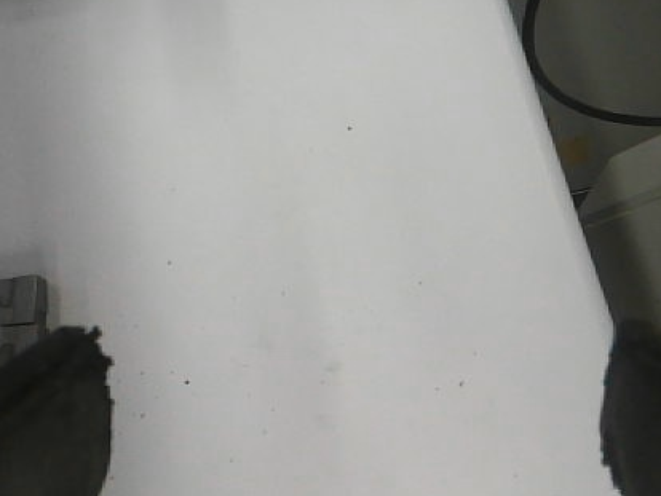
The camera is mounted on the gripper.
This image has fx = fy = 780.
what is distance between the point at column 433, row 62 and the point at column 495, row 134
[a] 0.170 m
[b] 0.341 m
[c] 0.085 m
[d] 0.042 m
[d]
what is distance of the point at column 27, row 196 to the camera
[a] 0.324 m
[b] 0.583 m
[a]
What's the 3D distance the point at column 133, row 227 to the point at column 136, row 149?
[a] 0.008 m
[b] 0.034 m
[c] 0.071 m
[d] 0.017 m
[b]
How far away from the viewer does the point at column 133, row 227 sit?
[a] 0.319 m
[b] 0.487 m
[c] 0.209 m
[a]
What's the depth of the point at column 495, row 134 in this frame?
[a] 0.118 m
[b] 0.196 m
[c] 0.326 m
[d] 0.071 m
[c]
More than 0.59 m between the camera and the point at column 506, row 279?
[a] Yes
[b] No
[b]
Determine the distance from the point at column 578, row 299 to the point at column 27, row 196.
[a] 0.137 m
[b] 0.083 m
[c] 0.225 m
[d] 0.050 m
[c]
